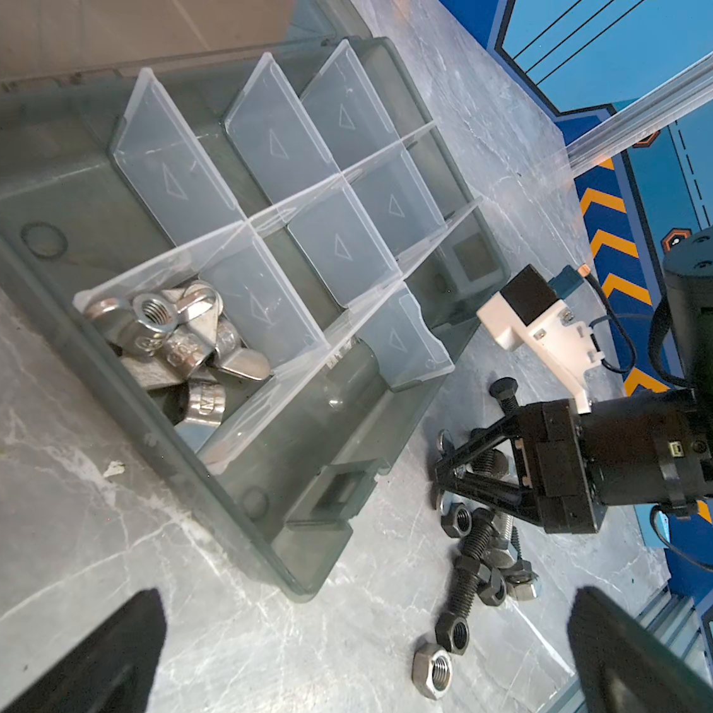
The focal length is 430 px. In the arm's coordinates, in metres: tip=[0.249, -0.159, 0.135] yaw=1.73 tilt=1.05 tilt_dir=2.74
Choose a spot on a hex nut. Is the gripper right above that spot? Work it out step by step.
Hex nut: pixel (432, 660)
Going straight down, the gripper lands at: (165, 583)
Error right in the image: about 0.156 m
Error up in the image: about -0.048 m
Image right, in the arm's axes = (cos(yaw), sin(yaw)) = (cos(1.73), sin(1.73)) = (-0.159, 0.987)
Image up, in the arm's axes = (-sin(yaw), cos(yaw)) = (-0.987, -0.159)
Move = error right * image right + error up * image up = 0.156 * (-0.159, 0.987) + (-0.048) * (-0.987, -0.159) = (0.023, 0.162) m
New position = tip + move = (0.249, -0.159) + (0.023, 0.162) = (0.272, 0.003) m
Length of the move = sqrt(0.023^2 + 0.162^2) = 0.164 m
Lined up (within 0.02 m)? 0.164 >= 0.02, so no
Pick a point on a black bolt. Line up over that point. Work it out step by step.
Black bolt: pixel (504, 387)
Going straight down, the gripper lands at: (165, 583)
Error right in the image: about 0.265 m
Error up in the image: about 0.135 m
Image right, in the arm's axes = (cos(yaw), sin(yaw)) = (cos(1.73), sin(1.73)) = (-0.159, 0.987)
Image up, in the arm's axes = (-sin(yaw), cos(yaw)) = (-0.987, -0.159)
Move = error right * image right + error up * image up = 0.265 * (-0.159, 0.987) + 0.135 * (-0.987, -0.159) = (-0.175, 0.240) m
New position = tip + move = (0.249, -0.159) + (-0.175, 0.240) = (0.074, 0.081) m
Length of the move = sqrt((-0.175)^2 + 0.240^2) = 0.297 m
Lined up already (within 0.02 m)? 0.297 >= 0.02, so no
